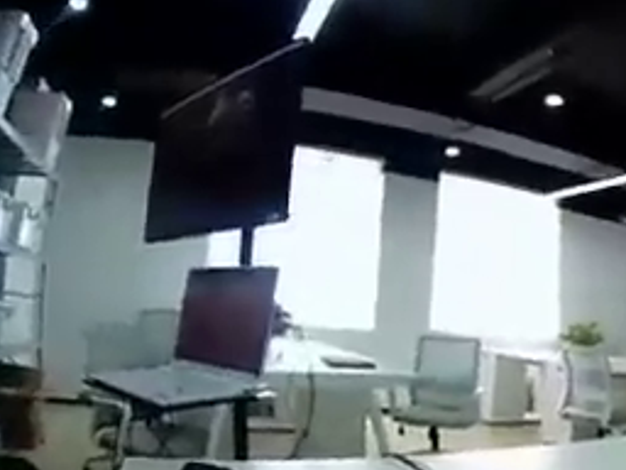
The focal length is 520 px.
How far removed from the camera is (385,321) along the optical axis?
5.034 metres

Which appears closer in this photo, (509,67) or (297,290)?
(509,67)

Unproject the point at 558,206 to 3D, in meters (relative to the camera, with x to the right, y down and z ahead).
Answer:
(2.817, -0.394, 5.525)

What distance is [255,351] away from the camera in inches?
39.96

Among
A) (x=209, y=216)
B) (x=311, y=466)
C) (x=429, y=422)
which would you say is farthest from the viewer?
(x=429, y=422)

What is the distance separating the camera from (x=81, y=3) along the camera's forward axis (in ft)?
10.547

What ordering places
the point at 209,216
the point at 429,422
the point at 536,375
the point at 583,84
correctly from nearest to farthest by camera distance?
1. the point at 209,216
2. the point at 429,422
3. the point at 583,84
4. the point at 536,375

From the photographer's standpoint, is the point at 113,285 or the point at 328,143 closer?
the point at 113,285

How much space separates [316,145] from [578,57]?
2.696m

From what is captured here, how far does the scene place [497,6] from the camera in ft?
9.762

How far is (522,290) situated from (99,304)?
14.517 feet

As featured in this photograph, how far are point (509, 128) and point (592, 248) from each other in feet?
6.258

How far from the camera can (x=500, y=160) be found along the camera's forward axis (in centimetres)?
556.7

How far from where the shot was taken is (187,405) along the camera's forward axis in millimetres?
868

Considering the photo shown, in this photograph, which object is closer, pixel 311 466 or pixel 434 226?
pixel 311 466

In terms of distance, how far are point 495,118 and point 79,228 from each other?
3986 mm

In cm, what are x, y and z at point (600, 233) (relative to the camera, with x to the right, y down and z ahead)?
(335.4, -10.1, 543.4)

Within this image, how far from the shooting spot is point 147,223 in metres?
1.344

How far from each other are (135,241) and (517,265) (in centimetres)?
404.4

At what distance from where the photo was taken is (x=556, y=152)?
4.935 metres

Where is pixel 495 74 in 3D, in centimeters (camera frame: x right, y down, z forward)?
(137.4, -132.9, 383.0)

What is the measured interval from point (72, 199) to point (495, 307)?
451.5 centimetres

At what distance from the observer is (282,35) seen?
3.641 meters
